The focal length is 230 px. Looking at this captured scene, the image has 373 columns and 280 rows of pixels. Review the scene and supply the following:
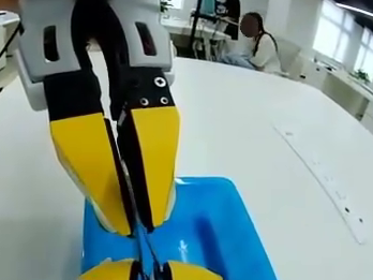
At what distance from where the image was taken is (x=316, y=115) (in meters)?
0.603

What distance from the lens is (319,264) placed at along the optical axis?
19.2 centimetres

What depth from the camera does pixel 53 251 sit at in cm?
14.8

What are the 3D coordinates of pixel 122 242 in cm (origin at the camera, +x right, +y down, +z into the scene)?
(-5.2, 8.6, 17.2)

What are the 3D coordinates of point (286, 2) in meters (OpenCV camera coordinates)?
(1.825, -2.393, 3.163)

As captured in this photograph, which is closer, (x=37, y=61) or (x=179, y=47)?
(x=37, y=61)

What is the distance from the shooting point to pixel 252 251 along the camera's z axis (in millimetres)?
147

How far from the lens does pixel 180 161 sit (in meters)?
0.287

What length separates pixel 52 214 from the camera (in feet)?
0.582

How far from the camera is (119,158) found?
0.287ft

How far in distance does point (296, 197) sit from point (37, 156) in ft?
1.114

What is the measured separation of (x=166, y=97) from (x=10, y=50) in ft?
13.997

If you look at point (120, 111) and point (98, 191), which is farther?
point (120, 111)

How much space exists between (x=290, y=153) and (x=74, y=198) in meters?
0.340

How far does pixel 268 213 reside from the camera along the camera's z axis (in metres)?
0.244

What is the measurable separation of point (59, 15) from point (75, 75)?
43mm

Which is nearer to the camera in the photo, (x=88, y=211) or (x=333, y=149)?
(x=88, y=211)
